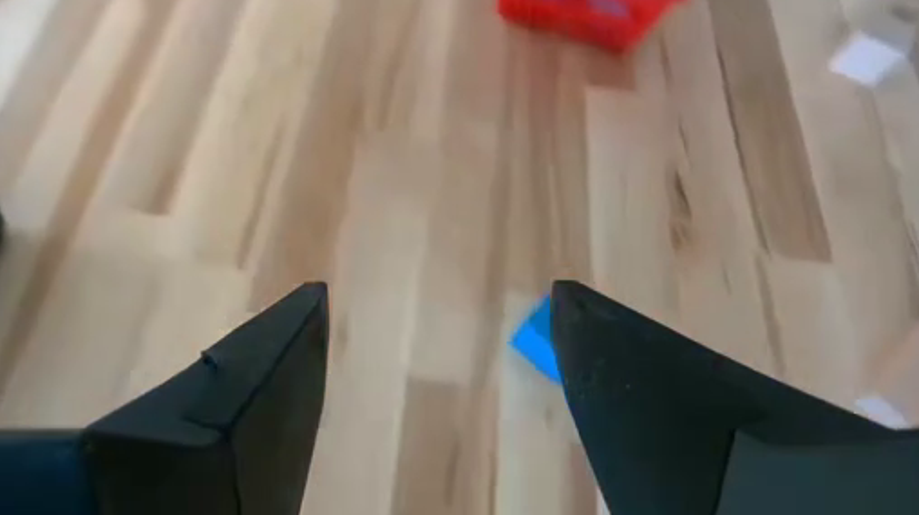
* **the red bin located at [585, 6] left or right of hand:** Right
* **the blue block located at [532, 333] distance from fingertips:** 16.2 cm
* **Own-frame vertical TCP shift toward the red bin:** Up
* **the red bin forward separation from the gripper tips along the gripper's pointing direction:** 28.1 cm
